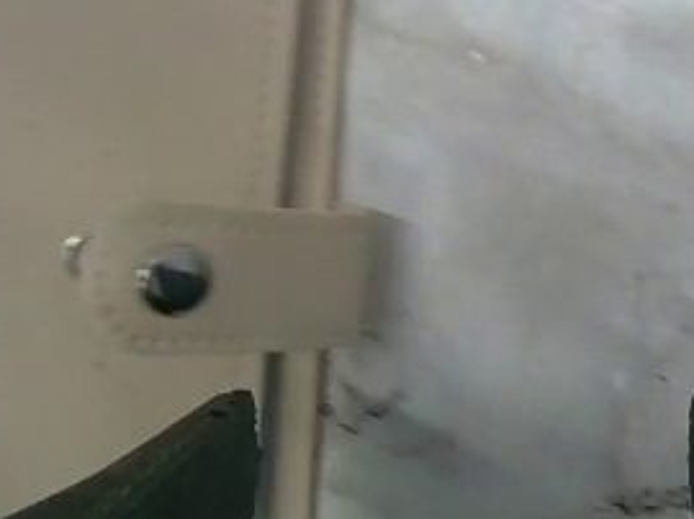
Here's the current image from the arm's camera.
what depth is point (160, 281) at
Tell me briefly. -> The depth is 145 mm.
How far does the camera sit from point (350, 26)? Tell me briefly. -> Maybe 168 mm.
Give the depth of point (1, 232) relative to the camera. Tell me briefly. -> Depth: 158 mm.
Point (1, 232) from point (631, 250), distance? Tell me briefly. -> Somewhere around 96 mm.
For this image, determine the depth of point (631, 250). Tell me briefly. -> About 159 mm.
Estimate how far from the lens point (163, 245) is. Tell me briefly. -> 145 mm.
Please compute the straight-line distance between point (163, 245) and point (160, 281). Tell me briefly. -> 5 mm
